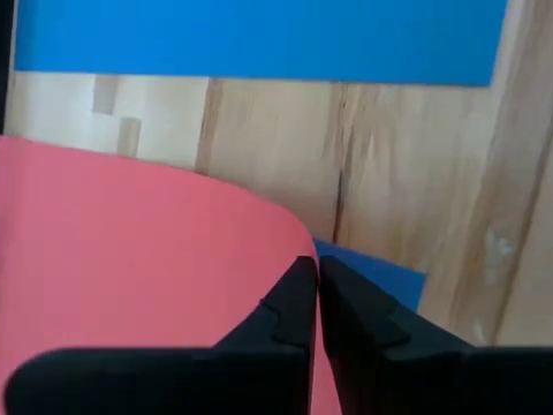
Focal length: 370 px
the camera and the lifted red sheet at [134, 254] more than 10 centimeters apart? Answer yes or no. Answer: Yes
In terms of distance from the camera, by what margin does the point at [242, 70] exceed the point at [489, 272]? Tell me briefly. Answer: Roughly 4.8 centimeters farther from the camera.
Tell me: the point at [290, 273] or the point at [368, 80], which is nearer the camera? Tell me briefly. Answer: That's the point at [290, 273].
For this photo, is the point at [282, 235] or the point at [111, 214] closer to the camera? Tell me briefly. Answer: That would be the point at [282, 235].
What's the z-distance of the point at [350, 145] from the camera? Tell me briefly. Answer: Its depth is about 15.5 centimeters.
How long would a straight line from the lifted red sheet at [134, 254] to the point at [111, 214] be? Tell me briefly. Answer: Estimated: 2.9 centimeters.
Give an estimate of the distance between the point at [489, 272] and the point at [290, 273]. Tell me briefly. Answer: It comes to 8.4 centimeters.
